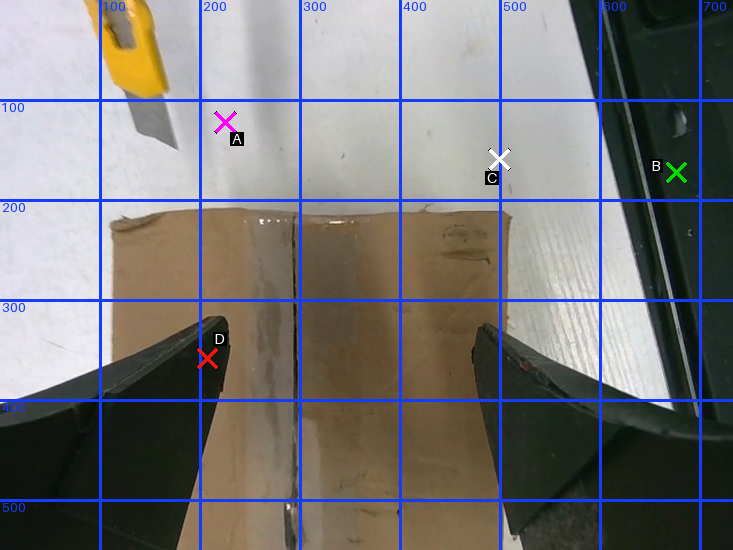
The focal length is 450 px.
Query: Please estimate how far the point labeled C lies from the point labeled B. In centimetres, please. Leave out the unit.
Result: 9.4
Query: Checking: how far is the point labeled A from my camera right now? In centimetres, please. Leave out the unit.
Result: 28.7
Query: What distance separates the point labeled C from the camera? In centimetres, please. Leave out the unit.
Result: 25.9
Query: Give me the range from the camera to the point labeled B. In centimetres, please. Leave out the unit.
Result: 24.3
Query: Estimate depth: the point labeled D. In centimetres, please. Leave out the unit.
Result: 13.1
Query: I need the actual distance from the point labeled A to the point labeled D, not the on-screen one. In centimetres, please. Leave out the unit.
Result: 20.4
